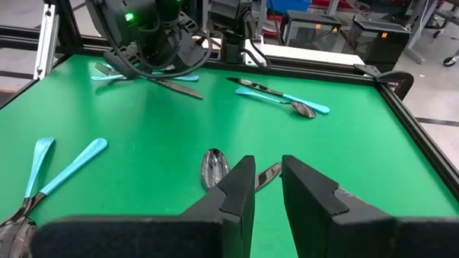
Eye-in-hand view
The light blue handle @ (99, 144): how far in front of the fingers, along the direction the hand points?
227 mm.
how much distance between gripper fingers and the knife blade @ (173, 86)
430 mm.
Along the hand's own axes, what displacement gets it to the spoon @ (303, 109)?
Right by 101 mm, down by 90 mm and forward by 359 mm.
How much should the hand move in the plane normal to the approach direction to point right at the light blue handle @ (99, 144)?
Left by 225 mm and down by 100 mm.
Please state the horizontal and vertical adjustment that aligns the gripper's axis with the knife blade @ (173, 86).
Left by 158 mm and down by 52 mm.
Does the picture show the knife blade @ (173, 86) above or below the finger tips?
Above.
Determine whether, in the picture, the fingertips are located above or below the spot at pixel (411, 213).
Above.
